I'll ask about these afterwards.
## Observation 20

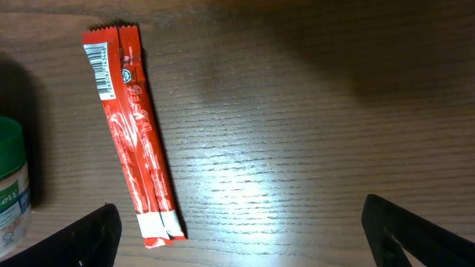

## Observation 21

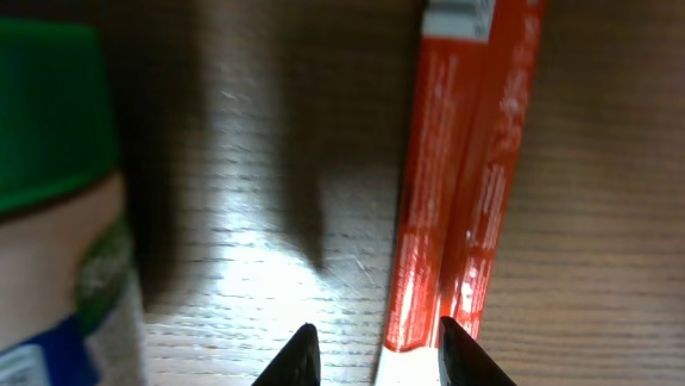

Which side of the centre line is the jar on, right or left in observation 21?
left
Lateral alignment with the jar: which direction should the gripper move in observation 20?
left
